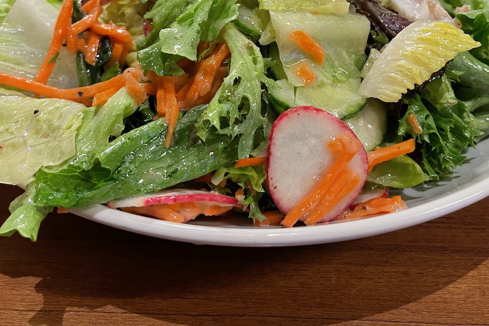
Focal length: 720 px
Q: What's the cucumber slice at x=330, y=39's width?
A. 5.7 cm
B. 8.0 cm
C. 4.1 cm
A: C.
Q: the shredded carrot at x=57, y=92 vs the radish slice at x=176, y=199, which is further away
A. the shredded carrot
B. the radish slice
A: A.
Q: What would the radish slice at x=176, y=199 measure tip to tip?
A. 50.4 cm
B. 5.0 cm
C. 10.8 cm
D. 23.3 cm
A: B.
